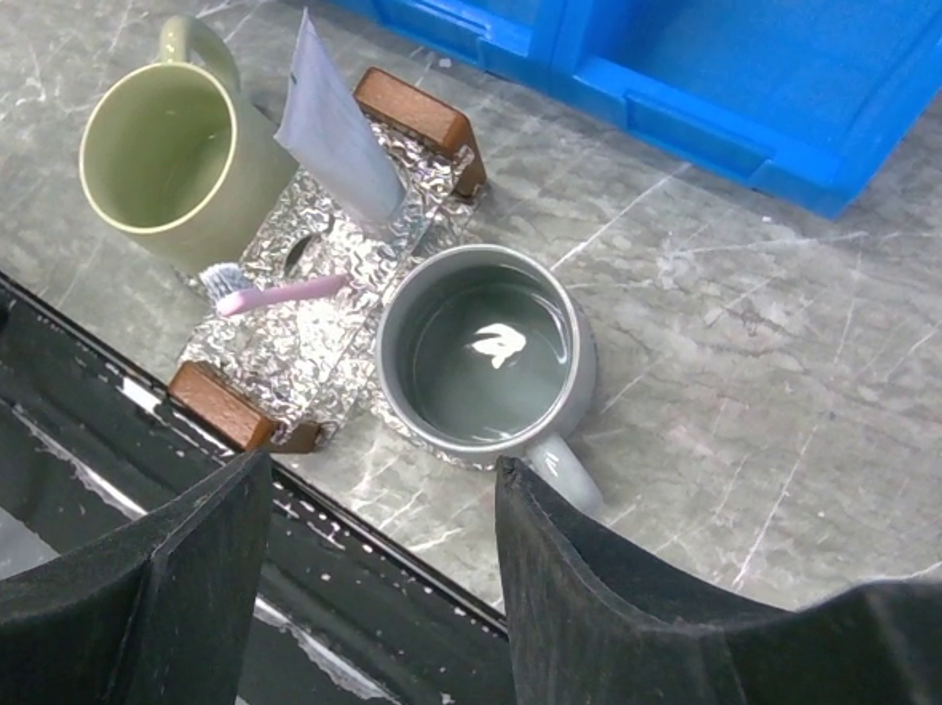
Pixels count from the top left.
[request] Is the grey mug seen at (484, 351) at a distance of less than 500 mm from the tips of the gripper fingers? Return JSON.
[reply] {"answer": true}
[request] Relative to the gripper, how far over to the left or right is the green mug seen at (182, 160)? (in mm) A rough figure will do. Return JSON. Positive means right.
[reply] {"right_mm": -133}
